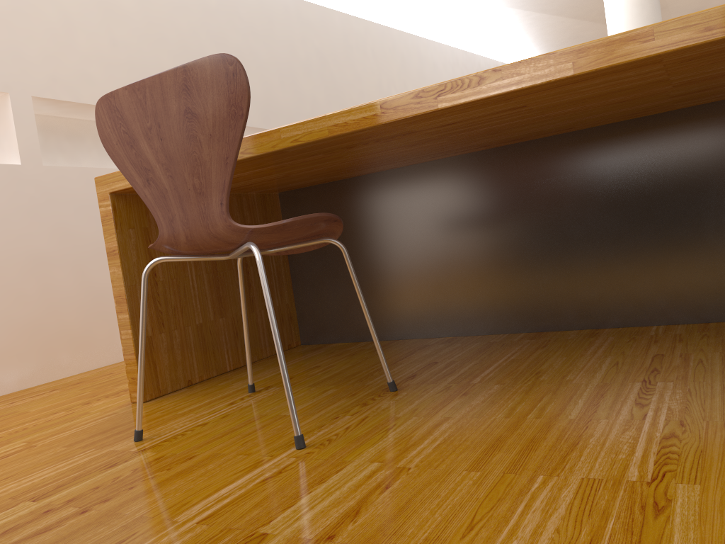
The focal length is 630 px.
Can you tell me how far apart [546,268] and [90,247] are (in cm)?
174

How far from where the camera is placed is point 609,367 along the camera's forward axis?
51.9 inches

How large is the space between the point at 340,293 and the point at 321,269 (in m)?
0.11

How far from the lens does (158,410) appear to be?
5.06 ft

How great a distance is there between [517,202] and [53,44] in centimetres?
188

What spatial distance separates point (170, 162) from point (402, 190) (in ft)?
3.21

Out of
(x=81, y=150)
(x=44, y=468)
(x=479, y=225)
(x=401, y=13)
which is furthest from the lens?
(x=401, y=13)

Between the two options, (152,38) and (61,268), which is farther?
(152,38)

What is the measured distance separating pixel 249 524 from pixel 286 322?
143 cm

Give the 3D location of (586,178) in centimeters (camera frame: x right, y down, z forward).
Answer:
(62, -26, 174)

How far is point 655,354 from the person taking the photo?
138 centimetres

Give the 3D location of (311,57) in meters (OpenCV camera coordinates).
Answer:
(-0.33, -1.38, 4.03)

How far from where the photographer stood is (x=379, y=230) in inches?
81.5

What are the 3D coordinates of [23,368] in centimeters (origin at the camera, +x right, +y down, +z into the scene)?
(-119, 34, 220)

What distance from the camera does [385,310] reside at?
6.87 feet

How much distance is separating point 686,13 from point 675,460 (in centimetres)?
865

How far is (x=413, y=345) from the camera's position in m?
1.94

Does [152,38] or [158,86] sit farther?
[152,38]

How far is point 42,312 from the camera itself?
7.48 feet

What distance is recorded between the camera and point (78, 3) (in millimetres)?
2553

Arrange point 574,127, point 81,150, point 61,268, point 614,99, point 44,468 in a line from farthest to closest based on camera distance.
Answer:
point 81,150 > point 61,268 > point 574,127 > point 614,99 > point 44,468

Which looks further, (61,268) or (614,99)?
(61,268)

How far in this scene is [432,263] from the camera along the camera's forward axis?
1991 millimetres
